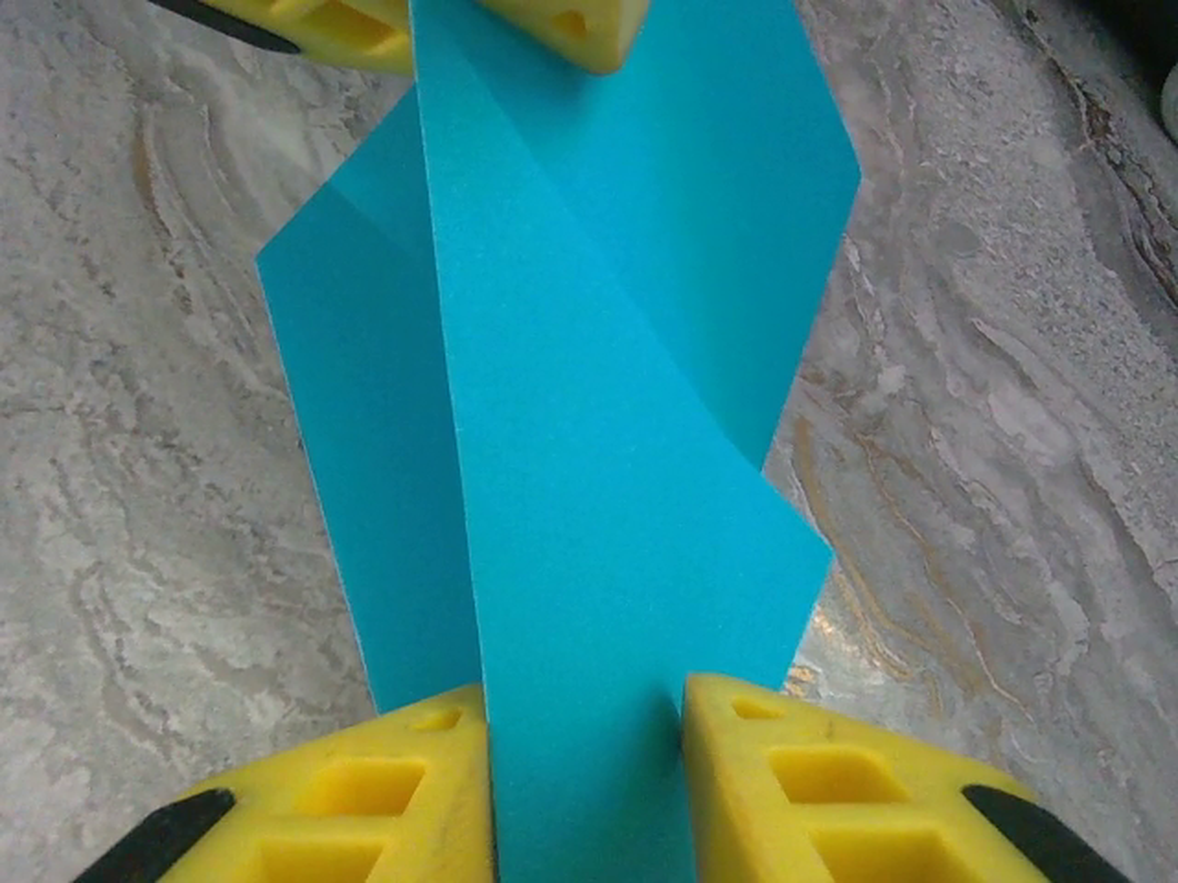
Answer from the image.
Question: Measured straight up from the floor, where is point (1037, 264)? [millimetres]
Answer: It's 0 mm up.

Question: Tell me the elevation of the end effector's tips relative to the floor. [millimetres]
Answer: The drop is 21 mm.

